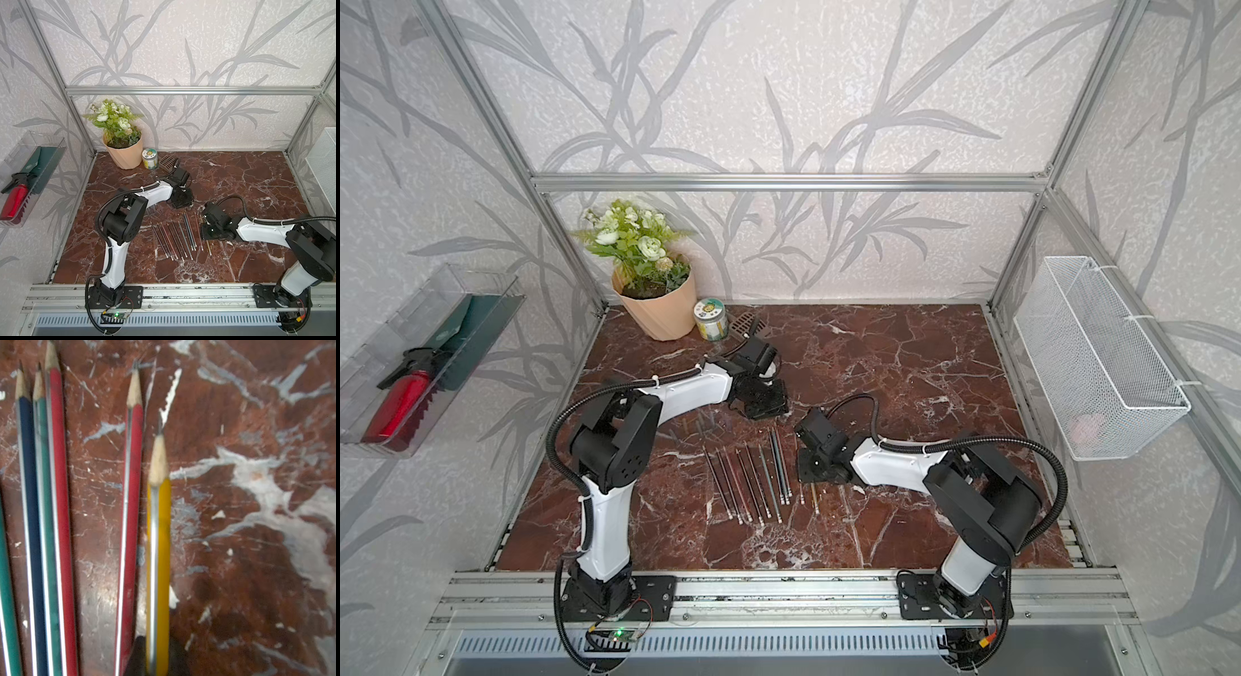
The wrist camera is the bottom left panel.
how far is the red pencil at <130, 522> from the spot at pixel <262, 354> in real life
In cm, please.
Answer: roughly 7.5 centimetres
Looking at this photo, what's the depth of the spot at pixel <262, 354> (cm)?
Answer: Somewhere near 8.4 centimetres.
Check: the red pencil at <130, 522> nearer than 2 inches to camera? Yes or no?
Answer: No
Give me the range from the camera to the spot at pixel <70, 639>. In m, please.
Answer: It's about 0.104 metres away.
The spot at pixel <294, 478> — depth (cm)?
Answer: 8.2 centimetres from the camera.
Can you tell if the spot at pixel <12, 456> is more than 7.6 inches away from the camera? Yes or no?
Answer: No
